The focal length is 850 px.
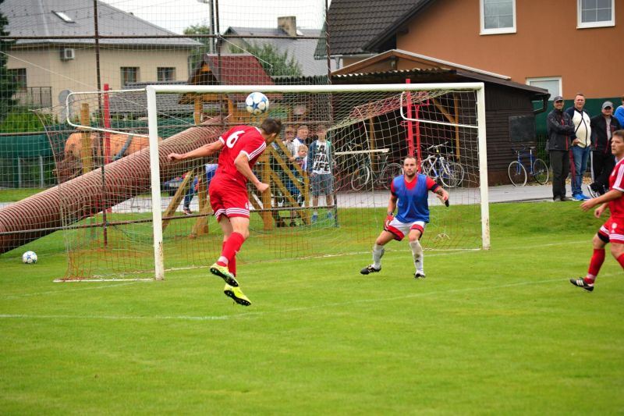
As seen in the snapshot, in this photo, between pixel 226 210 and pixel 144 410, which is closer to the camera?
pixel 144 410

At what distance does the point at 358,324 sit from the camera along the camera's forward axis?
884 cm

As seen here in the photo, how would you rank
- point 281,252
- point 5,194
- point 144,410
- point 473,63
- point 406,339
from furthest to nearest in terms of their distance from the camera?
point 473,63 > point 5,194 > point 281,252 > point 406,339 > point 144,410

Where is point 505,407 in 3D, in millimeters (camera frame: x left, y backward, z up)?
(-1328, -5879, -1368)

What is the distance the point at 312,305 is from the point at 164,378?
10.7 feet

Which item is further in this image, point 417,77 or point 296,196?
point 417,77

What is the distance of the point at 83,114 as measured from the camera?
18344 mm

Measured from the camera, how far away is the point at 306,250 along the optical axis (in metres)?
16.6

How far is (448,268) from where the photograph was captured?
42.2ft

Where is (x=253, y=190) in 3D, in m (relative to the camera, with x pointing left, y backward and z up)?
(1.26, -18.50, 0.37)

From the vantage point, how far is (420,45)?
36.8 metres

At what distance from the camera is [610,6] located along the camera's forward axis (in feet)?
114

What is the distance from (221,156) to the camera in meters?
10.8

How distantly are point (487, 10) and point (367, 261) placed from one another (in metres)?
24.6

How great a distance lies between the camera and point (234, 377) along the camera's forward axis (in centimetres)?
695

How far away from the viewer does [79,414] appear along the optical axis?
241 inches

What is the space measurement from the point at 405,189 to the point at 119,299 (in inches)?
169

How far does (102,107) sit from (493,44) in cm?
2226

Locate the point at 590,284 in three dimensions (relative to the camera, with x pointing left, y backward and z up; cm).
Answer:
(-334, -1023, -91)

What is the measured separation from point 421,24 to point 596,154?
18.3 m

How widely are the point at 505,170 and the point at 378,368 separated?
22.9 meters

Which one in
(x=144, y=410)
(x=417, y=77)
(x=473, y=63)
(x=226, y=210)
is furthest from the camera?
(x=473, y=63)

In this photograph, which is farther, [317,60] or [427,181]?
[317,60]
